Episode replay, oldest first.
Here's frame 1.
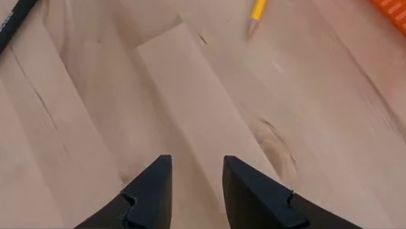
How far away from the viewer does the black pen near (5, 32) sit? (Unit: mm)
Looks like 206 millimeters.

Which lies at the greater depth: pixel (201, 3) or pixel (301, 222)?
Farther: pixel (201, 3)

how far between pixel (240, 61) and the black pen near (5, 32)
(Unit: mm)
About 173 millimeters apart.

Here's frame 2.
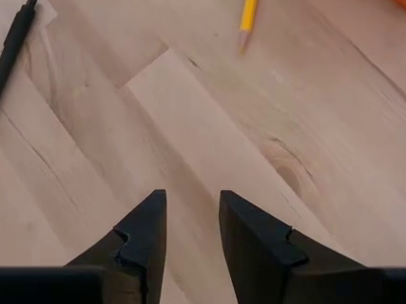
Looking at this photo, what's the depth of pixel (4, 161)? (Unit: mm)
203 millimeters, roughly.

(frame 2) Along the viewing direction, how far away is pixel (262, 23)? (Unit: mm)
Looks like 215 millimeters.

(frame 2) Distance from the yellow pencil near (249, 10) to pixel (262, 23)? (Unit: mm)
12 millimeters or so.

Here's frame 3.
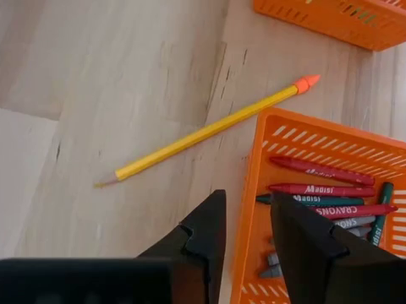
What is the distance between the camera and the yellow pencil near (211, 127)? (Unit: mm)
Roughly 195 millimeters from the viewpoint.

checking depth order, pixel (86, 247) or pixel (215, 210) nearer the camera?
Pixel (215, 210) sits closer.

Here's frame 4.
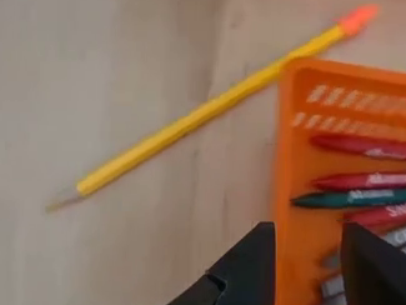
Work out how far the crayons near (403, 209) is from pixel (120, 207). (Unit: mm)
It's about 131 millimeters.

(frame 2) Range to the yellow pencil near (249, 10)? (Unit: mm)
That's 211 millimeters.

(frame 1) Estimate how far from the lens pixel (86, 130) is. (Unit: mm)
It's roughly 200 millimeters from the lens.

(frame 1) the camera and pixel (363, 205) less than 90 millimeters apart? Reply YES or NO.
NO

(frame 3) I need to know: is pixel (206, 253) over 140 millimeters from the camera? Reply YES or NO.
NO

